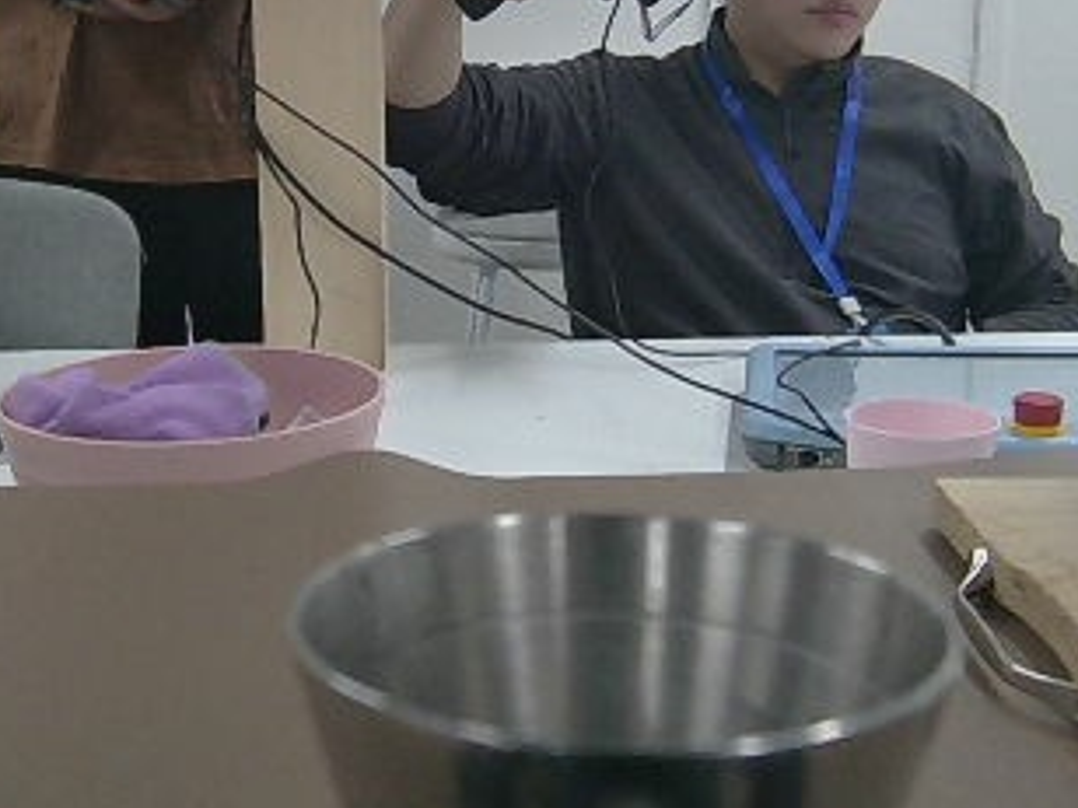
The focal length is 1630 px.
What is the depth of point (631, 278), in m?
1.60
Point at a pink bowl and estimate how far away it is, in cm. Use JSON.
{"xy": [313, 383], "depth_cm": 89.6}
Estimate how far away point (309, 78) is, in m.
1.22
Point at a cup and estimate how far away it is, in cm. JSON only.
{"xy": [890, 428], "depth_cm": 83.7}
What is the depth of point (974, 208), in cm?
158.9
